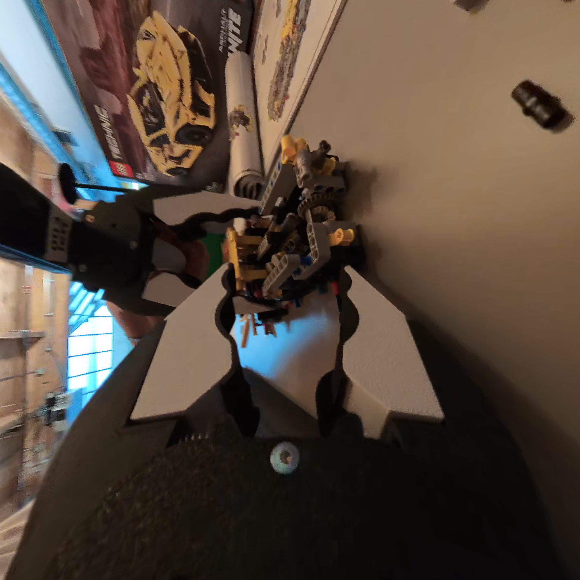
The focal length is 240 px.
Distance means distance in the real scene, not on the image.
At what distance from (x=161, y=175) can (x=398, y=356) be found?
0.689 metres

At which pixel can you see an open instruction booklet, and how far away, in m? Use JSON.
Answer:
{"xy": [282, 62], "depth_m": 0.249}

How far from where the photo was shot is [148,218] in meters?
0.205

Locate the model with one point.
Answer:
(307, 226)

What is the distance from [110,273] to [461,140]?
0.759 feet

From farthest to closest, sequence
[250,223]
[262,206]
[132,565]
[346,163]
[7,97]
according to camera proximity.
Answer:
1. [7,97]
2. [250,223]
3. [262,206]
4. [346,163]
5. [132,565]

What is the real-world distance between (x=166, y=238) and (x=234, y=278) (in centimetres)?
13.3

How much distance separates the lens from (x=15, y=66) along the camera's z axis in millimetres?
3408

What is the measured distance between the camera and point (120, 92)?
1.370 ft

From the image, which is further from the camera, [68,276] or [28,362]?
[68,276]

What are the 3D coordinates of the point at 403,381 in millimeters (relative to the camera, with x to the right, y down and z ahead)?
(32, 26, 69)

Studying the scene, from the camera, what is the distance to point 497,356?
0.084m

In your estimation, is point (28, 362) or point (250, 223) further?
point (28, 362)

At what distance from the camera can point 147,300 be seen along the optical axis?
191mm

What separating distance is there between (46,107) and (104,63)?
19.112ft

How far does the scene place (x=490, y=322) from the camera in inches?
3.36

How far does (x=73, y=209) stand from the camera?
13.579 ft

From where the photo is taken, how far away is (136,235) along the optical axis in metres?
0.192

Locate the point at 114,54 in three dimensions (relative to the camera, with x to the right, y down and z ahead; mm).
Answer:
(-266, -357, 369)
